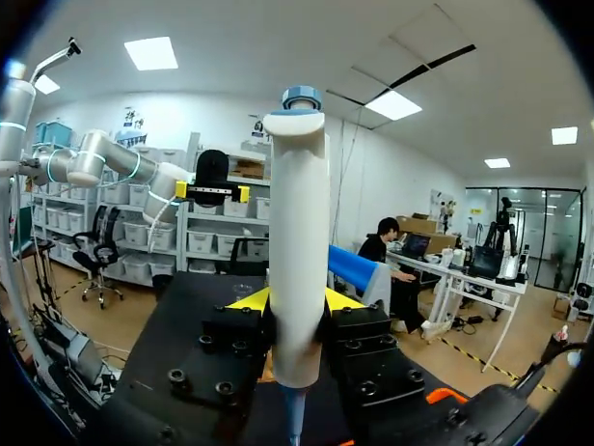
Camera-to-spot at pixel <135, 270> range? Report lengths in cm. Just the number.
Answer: 167
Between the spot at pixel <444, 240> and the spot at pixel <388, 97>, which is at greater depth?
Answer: spot at pixel <444, 240>
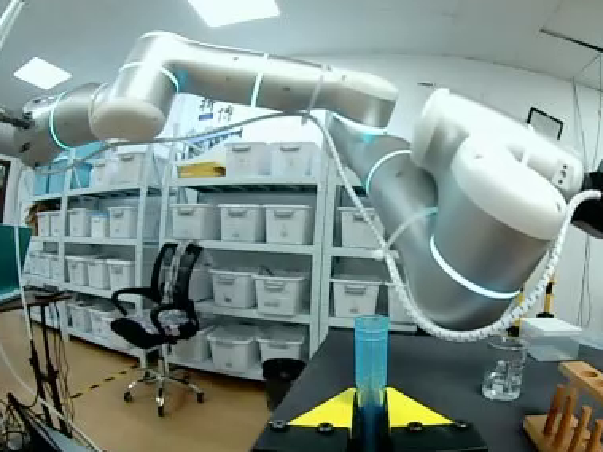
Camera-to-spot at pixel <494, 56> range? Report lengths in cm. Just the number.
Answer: 218
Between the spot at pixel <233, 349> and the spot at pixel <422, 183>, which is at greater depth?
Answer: spot at pixel <233, 349>
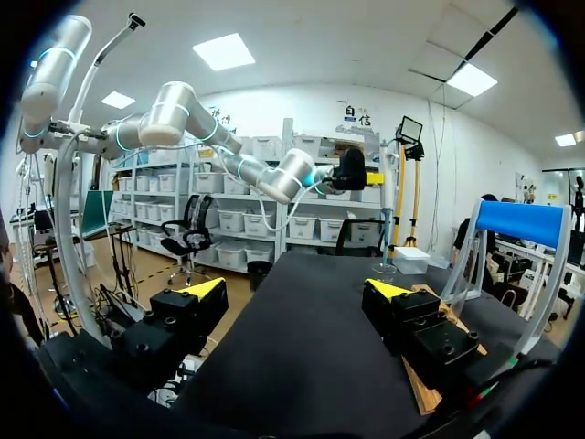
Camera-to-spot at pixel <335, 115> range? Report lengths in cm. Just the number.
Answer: 229
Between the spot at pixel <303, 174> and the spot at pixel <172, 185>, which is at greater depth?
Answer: spot at pixel <172, 185>
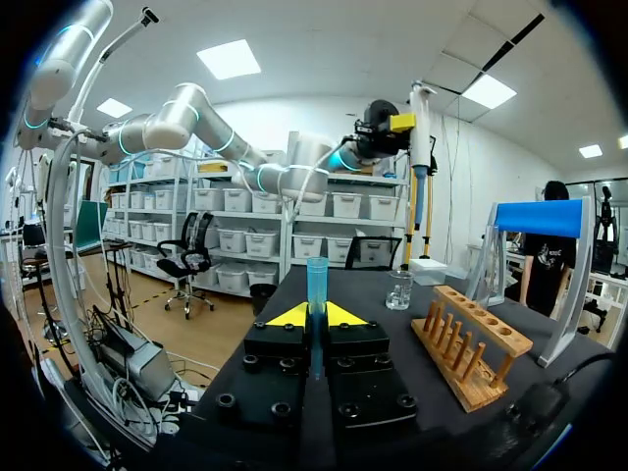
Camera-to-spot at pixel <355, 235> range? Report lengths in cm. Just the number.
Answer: 211
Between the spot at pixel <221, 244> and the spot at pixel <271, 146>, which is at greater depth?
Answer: spot at pixel <271, 146>
